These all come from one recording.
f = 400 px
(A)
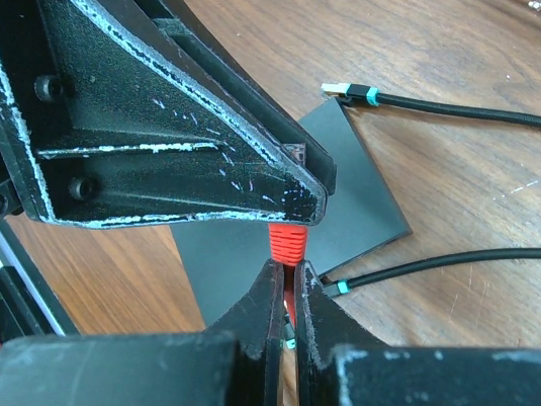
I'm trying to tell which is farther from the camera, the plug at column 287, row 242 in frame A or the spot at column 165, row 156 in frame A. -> the plug at column 287, row 242 in frame A
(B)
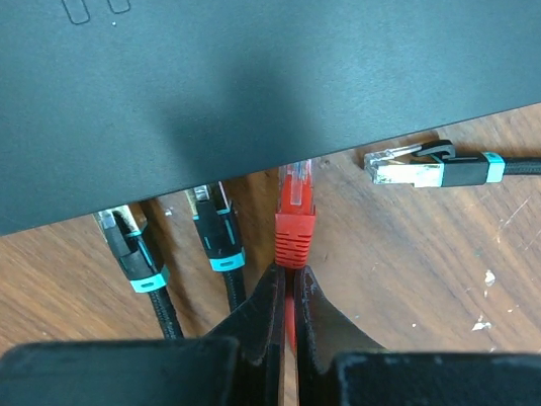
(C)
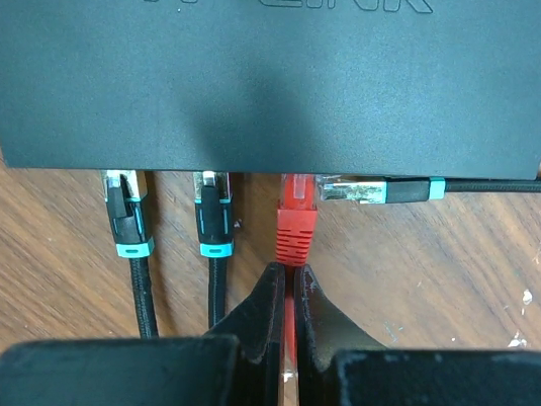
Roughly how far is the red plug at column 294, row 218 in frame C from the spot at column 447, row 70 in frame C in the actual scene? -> 58 millimeters
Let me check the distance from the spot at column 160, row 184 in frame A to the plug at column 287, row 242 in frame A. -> 45 millimeters
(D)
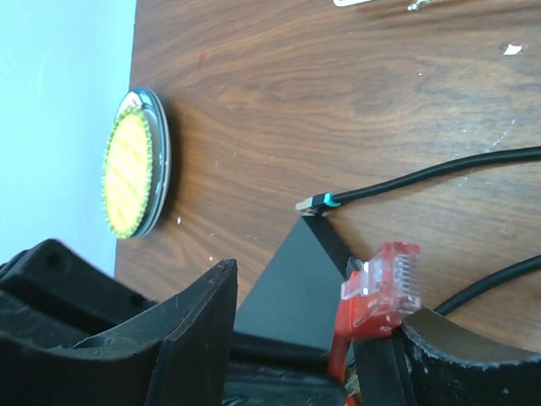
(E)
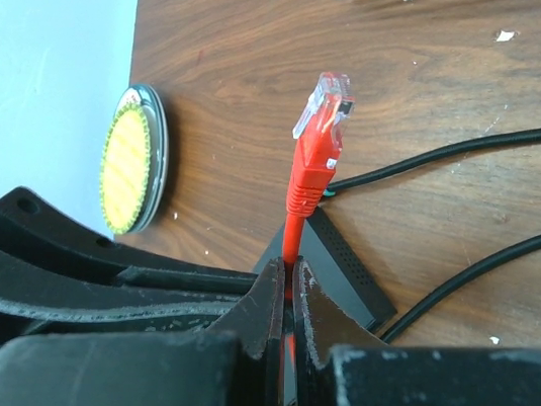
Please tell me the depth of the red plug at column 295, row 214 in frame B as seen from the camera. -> 124 millimeters
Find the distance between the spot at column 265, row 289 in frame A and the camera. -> 113 millimeters
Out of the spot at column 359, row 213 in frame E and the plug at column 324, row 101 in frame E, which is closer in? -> the plug at column 324, row 101 in frame E
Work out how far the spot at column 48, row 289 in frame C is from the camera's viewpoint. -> 165 millimeters
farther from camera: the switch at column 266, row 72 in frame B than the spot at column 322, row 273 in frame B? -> no
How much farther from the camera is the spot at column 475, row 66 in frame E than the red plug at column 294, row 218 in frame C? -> 95 millimeters
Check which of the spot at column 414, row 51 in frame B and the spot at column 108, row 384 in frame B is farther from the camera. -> the spot at column 414, row 51 in frame B
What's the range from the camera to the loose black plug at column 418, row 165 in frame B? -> 126 millimeters
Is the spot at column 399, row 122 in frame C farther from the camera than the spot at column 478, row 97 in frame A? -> no
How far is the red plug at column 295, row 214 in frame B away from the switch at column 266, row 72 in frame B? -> 45 millimeters
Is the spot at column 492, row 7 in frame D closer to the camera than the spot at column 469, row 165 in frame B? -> no
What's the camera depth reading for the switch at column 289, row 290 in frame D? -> 296 millimeters
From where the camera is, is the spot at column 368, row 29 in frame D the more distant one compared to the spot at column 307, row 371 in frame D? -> yes
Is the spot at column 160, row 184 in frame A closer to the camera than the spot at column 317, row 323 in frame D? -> yes
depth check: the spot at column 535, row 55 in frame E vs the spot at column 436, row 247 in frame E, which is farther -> the spot at column 436, row 247 in frame E
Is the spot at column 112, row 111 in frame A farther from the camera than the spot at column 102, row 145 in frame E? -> no
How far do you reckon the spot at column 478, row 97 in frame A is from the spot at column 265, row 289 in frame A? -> 203 millimeters
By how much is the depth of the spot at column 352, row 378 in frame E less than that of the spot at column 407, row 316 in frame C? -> 134 millimeters
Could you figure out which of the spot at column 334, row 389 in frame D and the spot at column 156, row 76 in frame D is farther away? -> the spot at column 156, row 76 in frame D
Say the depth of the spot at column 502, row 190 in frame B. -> 139 millimeters
